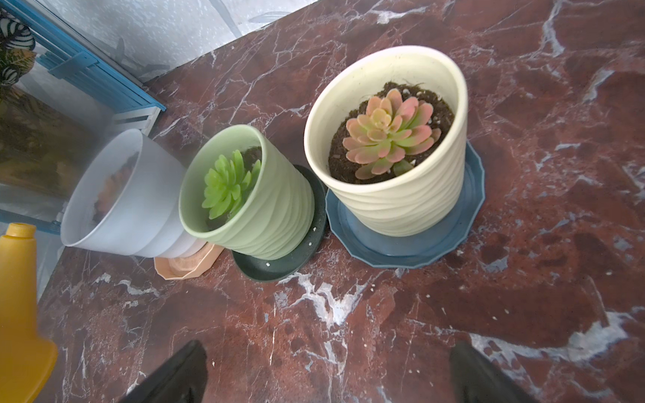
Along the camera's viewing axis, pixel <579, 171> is 0.183 metres out.
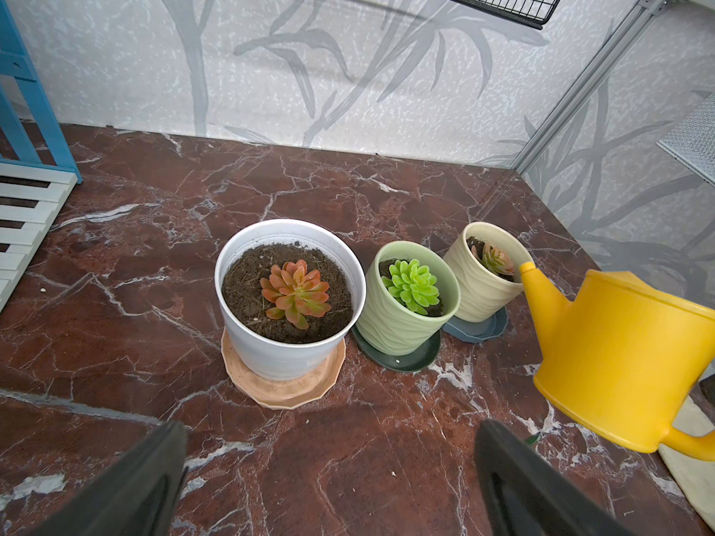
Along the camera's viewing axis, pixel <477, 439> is 0.100 metres out.
